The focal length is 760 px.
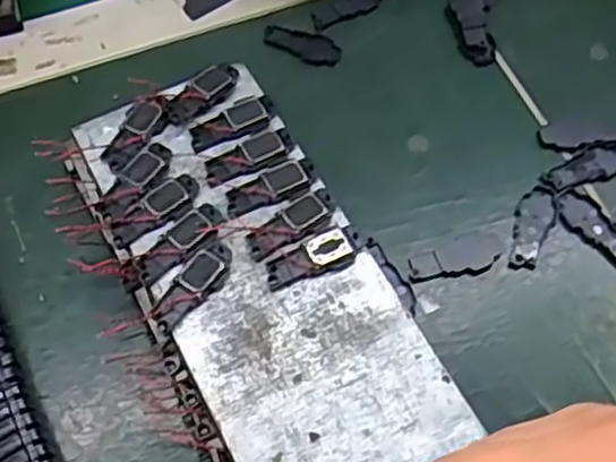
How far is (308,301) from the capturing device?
0.276 m

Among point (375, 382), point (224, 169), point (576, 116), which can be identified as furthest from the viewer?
point (576, 116)

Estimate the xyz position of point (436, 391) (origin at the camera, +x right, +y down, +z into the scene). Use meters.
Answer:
(0.044, 0.055, 0.262)

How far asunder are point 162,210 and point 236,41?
120mm

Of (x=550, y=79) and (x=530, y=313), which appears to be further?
(x=550, y=79)

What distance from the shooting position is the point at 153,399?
0.285 meters

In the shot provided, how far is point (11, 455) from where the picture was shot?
0.259 metres

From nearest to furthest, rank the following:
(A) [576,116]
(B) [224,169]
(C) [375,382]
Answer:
(C) [375,382] < (B) [224,169] < (A) [576,116]

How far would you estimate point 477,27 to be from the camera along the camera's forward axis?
372mm

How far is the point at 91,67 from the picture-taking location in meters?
0.363

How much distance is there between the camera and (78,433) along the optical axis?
27.9cm

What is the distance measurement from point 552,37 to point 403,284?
159 mm

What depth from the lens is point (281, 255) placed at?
0.283m

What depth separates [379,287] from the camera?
28.0cm

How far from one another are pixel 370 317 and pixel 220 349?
2.18 inches

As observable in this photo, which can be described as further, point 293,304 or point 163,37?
point 163,37

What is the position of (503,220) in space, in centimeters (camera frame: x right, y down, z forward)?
(8.3, -0.5, 32.6)

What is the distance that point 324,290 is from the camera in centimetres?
27.9

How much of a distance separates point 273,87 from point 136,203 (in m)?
0.102

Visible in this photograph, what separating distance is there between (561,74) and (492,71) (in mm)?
33

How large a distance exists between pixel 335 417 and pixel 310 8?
0.215m

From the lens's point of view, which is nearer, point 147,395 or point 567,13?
point 147,395

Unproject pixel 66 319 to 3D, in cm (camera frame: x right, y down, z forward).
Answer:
(-9.7, 3.6, 30.0)
